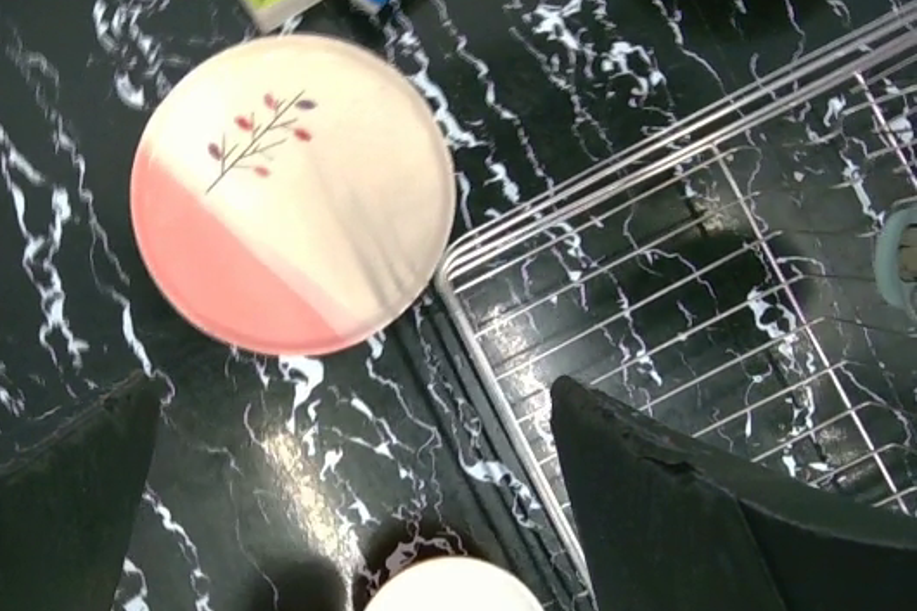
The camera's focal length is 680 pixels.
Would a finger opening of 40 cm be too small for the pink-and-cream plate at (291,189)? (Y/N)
N.
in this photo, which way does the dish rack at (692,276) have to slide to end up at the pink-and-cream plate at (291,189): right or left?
Left.
